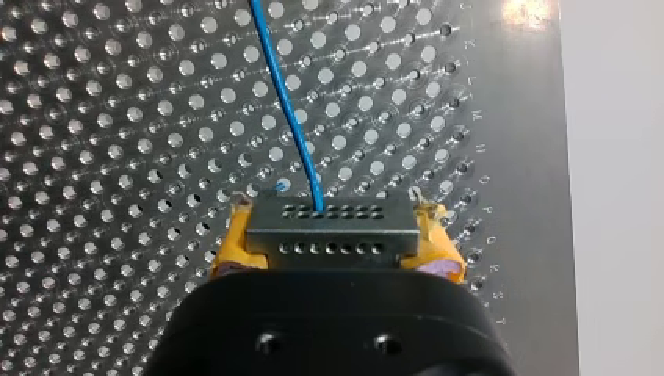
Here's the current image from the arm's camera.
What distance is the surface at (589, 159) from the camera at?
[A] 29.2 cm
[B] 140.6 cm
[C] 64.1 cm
A
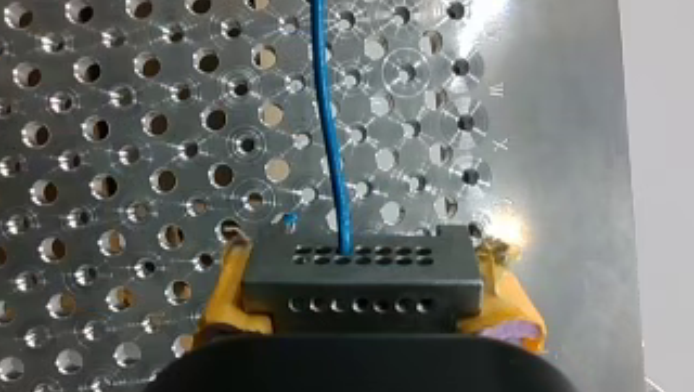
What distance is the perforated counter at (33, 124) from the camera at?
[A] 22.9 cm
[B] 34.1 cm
A
